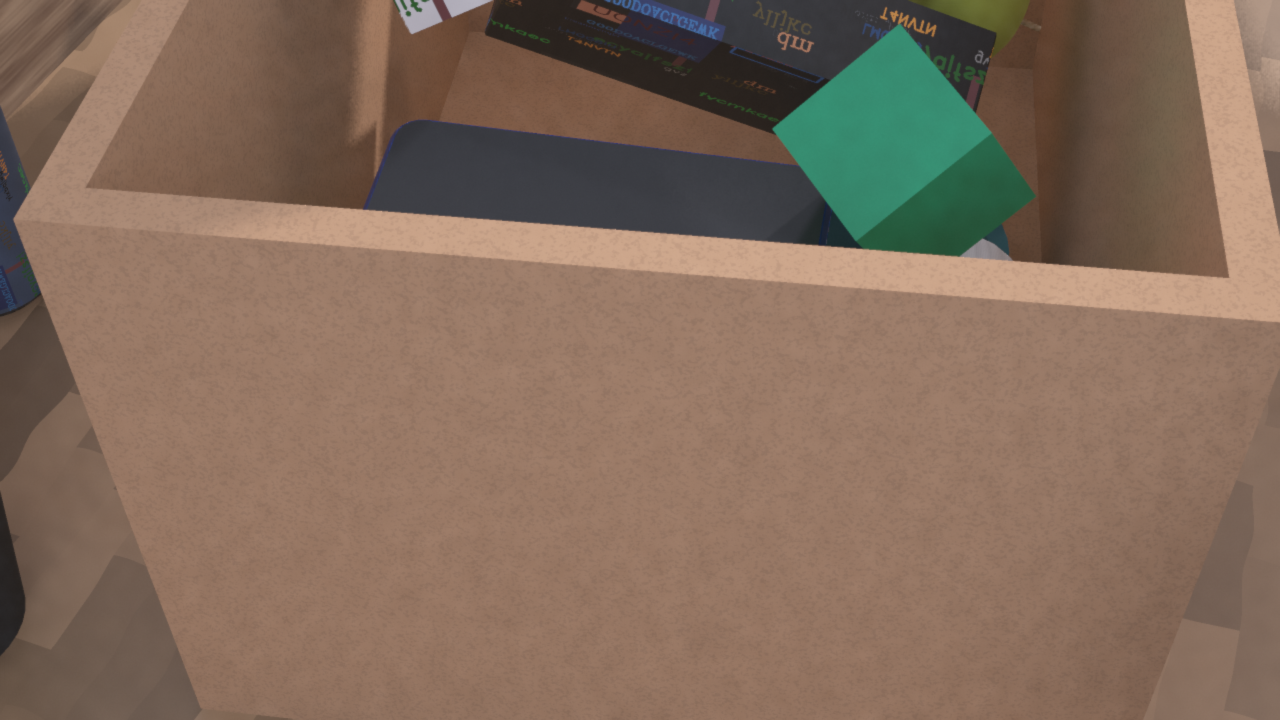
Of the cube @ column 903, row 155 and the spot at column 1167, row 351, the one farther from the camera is the cube @ column 903, row 155.
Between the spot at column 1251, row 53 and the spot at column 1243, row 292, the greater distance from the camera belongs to the spot at column 1251, row 53.
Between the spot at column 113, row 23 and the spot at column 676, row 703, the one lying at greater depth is the spot at column 113, row 23.
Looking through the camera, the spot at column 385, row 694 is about 21.2 inches away.
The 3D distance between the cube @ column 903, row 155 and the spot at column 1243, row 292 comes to 4.3 inches.
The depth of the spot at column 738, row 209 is 20.2 inches.
